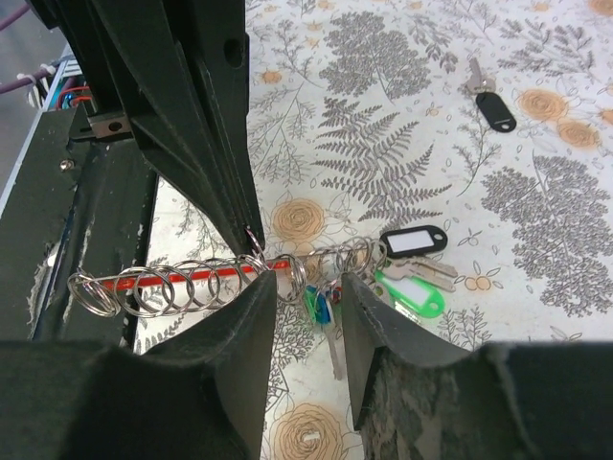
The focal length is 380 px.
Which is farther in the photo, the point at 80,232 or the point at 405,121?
the point at 405,121

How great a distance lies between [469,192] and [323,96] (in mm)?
161

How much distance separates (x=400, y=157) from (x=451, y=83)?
10.5 cm

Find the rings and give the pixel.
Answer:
(172,286)

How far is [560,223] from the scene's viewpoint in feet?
0.85

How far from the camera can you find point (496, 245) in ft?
0.84

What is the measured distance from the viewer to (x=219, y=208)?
0.15m

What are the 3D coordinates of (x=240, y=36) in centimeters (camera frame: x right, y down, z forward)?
(-2.5, -7.3, 13.7)

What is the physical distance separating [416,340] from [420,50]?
370 millimetres

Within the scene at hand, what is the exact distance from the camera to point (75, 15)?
12.7 cm

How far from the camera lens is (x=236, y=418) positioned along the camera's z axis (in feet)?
0.22

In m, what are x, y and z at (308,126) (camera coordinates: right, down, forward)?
(-0.001, -0.095, 0.330)

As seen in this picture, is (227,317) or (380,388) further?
(227,317)

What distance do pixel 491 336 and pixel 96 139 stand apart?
13.93 inches

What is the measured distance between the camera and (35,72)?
400 millimetres

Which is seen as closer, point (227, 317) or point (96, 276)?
point (227, 317)

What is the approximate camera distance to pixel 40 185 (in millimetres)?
314

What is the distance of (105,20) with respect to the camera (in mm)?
115
